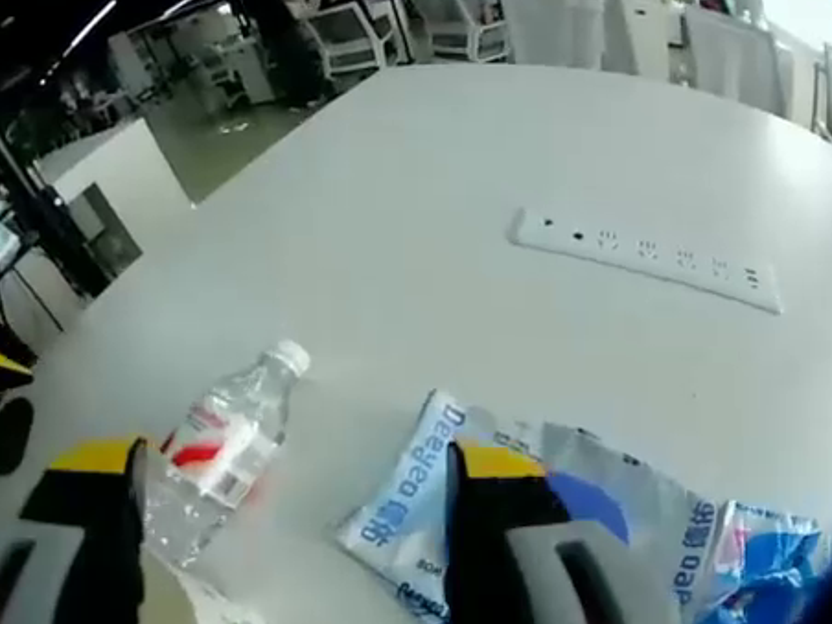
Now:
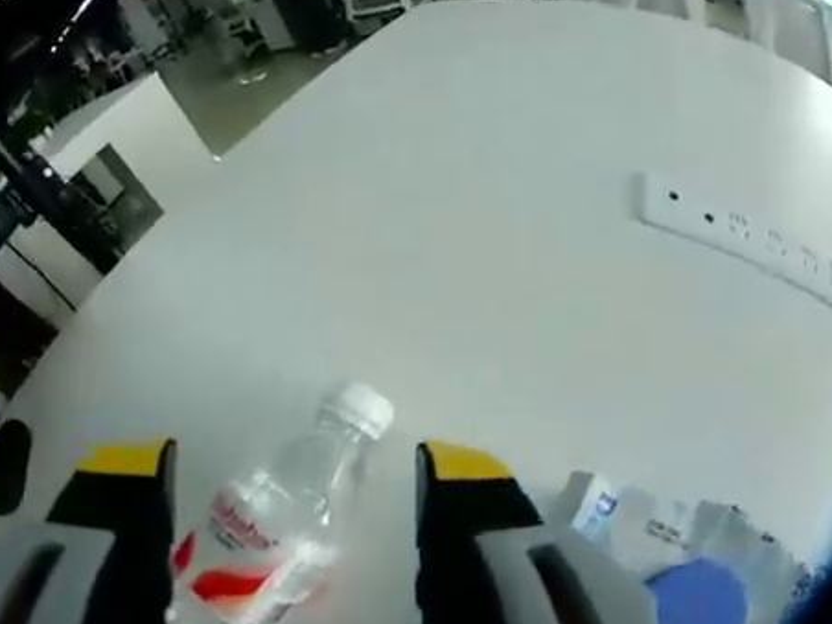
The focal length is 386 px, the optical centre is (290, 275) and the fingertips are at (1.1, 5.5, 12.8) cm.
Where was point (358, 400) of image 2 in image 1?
[285, 346]
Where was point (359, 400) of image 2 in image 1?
[287, 347]
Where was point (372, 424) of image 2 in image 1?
[296, 364]
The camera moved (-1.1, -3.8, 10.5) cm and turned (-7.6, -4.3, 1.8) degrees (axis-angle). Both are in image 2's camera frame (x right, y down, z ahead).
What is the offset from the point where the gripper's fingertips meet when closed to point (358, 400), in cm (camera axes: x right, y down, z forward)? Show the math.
In image 1: (285, 346)
Lens distortion: small
With the camera's turn undone = (285, 346) rotated by (7.6, 4.3, -1.8) degrees = (315, 294)
Shift in y = 294 - 400 = -106 px
Pixels from centre = 294 - 275 = 19 px
Depth = (focal length * move down - pixels from centre * move ahead) / shift = (386 * (-3.8) - 19 * 10.5) / (-106) = (-1466.8 - 199.5) / (-106) = -1666.3 / (-106) = 15.7 cm
Right of the camera: about 2.9 cm
Down from the camera: about 5.4 cm
Offset = (right, down, depth) - fingertips = (2.9, 5.4, 15.7) - (1.1, 5.5, 12.8) = (1.8, -0.1, 2.9) cm
Would closing now pinch that exact spot? no
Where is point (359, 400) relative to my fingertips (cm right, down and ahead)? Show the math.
In image 1: (287, 347)
Lens distortion: small
With the camera's turn undone = (287, 347) rotated by (7.6, 4.3, -1.8) degrees = (317, 295)
Shift in y = 295 - 400 = -105 px
Pixels from centre = 295 - 275 = 20 px
Depth = (focal length * move down - pixels from centre * move ahead) / shift = (386 * (-3.8) - 20 * 10.5) / (-105) = (-1466.8 - 210) / (-105) = -1676.8 / (-105) = 16.0 cm
Right of the camera: about 3.0 cm
Down from the camera: about 5.5 cm
Offset = (right, down, depth) - fingertips = (3.0, 5.5, 16.0) - (1.1, 5.5, 12.8) = (1.9, 0.0, 3.2) cm
Would closing now pinch that exact spot? no
